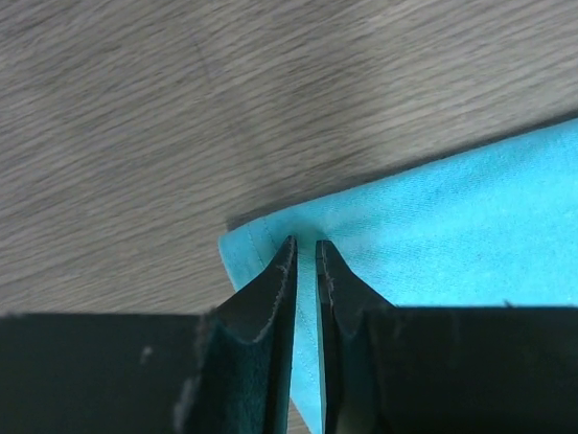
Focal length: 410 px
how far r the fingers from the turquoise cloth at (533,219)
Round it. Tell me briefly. Looks like 8cm.
